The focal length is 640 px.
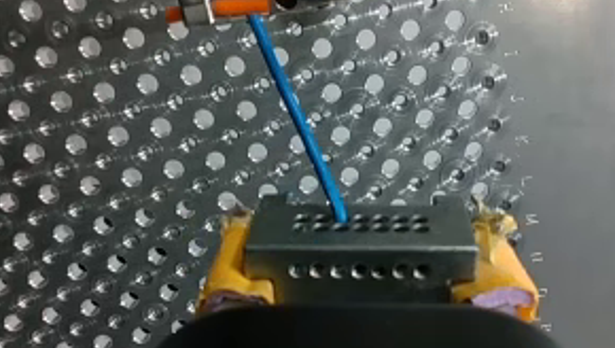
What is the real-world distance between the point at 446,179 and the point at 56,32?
19.5 centimetres

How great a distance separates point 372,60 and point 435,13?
37mm

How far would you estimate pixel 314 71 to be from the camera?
31.8 cm

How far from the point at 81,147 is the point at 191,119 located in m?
0.052

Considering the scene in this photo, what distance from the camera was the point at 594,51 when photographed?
0.306 m

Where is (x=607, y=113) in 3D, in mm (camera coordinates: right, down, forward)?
(151, -31, 312)

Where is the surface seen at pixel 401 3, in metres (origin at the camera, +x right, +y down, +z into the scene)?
(0.045, -0.081, 0.308)

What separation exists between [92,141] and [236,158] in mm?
66

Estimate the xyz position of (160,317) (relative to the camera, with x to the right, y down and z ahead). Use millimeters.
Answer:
(-75, 73, 330)

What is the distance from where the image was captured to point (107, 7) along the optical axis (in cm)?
29.5

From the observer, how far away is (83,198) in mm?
317

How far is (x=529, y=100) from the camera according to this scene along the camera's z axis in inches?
12.35

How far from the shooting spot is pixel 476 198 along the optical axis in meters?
0.328

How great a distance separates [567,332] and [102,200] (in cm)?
25.5

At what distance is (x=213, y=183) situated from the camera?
1.040 feet

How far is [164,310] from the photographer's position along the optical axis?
32.9cm

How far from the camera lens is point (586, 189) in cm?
32.2
